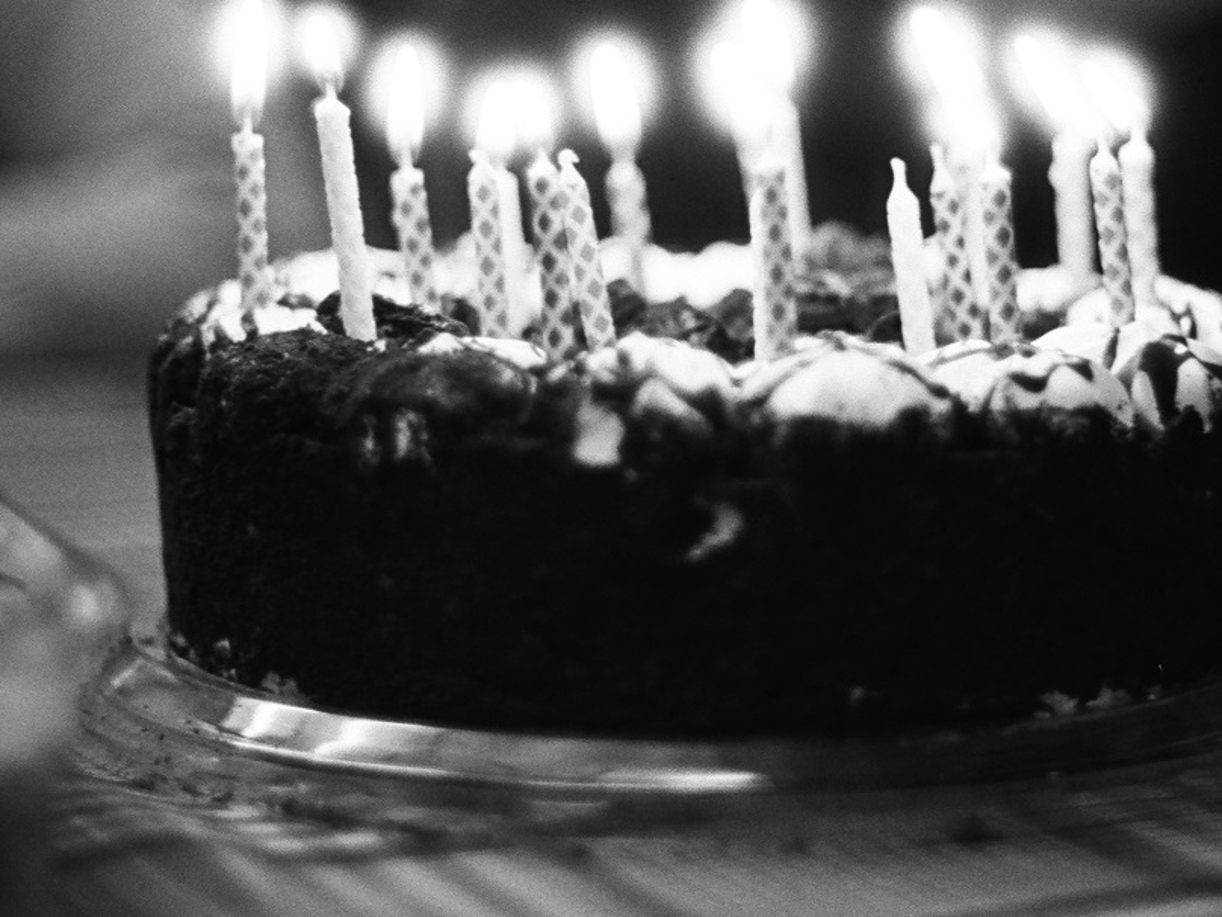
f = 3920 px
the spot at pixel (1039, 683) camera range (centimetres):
76.2
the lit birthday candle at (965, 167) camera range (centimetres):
81.7
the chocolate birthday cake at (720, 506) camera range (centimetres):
74.0
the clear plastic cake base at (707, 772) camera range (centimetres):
73.4
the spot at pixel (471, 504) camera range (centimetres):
74.7
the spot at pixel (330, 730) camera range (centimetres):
76.0
